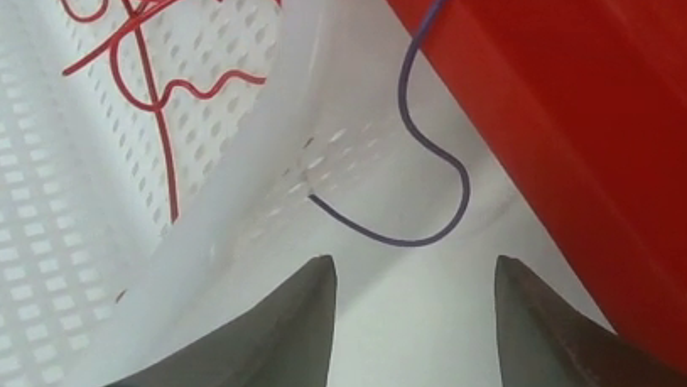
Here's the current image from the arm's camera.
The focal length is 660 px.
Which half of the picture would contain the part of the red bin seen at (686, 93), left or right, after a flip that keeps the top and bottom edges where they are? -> Left
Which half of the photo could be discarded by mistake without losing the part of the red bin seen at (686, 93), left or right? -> Left
